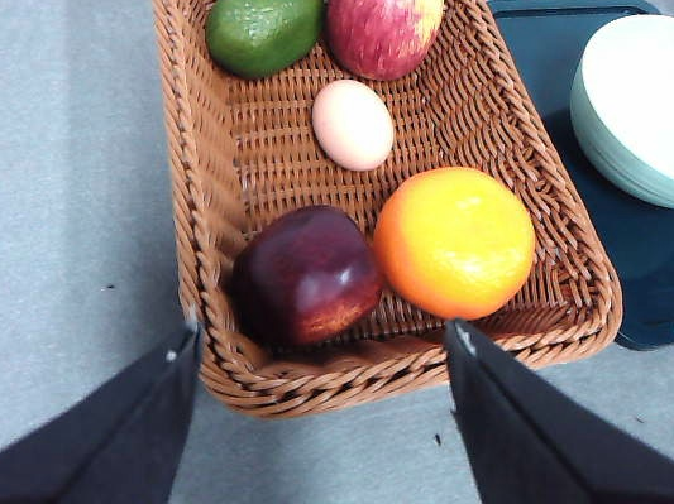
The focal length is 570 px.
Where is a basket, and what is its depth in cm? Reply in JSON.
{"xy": [247, 159], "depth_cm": 33.8}
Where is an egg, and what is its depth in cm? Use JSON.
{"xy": [354, 130], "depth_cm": 31.7}
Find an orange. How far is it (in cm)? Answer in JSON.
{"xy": [455, 238], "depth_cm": 26.2}
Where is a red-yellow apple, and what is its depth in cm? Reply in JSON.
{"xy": [385, 4], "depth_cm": 32.5}
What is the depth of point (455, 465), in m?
0.281
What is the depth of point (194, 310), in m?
0.232
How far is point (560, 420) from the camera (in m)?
0.085
